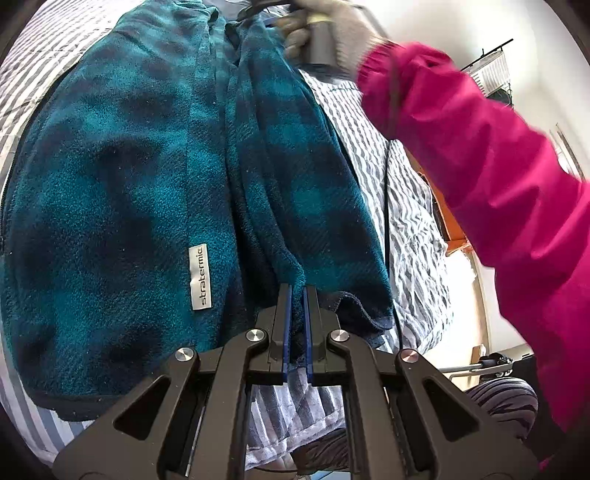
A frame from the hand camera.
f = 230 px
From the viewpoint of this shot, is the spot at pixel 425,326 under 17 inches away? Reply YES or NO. YES
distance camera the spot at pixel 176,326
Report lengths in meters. ~0.085 meters
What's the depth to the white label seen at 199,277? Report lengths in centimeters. ~9.9 centimeters
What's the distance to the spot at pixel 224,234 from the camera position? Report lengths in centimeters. ~11.6 centimeters
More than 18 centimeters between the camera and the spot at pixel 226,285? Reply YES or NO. NO
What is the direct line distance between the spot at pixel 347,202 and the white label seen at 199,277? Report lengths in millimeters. ~127 millimeters
